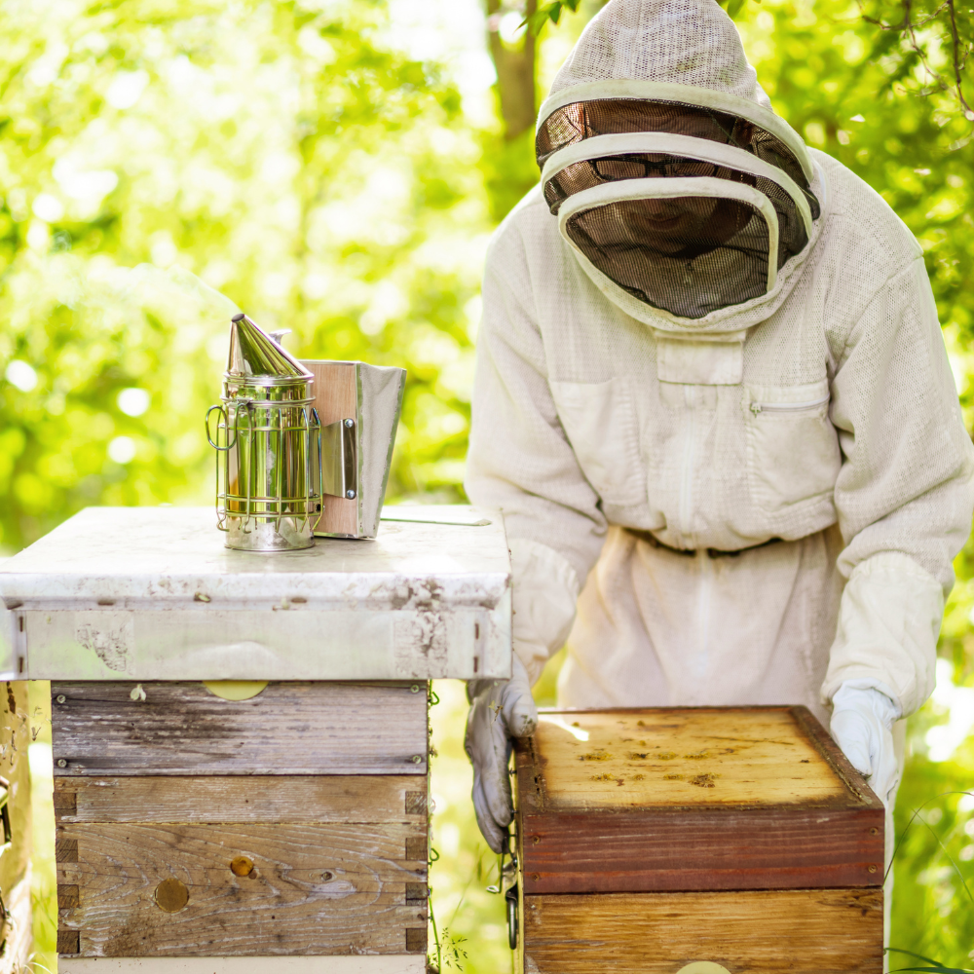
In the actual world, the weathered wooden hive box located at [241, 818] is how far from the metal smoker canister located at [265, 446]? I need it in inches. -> 15.8 inches
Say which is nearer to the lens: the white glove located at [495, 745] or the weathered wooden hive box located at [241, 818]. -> The weathered wooden hive box
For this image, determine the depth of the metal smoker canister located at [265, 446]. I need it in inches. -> 66.8 inches
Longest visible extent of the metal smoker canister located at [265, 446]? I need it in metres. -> 0.261 metres
